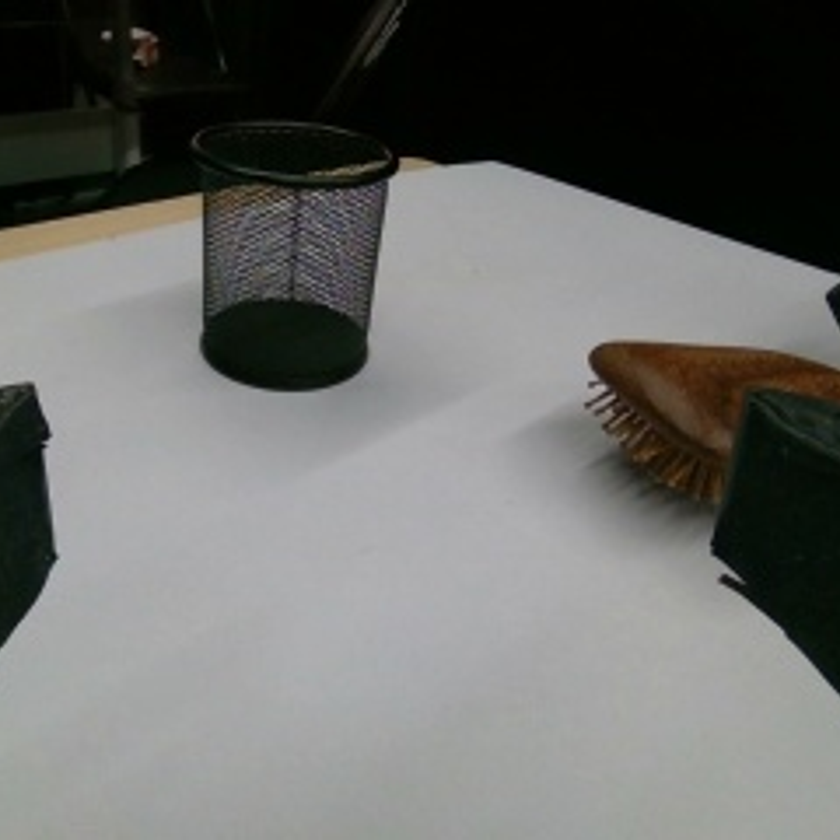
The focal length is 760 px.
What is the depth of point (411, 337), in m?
0.41
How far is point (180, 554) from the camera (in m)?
0.26
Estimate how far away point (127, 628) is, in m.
0.23
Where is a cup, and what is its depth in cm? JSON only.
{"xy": [316, 246], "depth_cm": 31.4}
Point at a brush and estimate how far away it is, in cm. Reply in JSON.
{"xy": [666, 404], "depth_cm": 28.9}
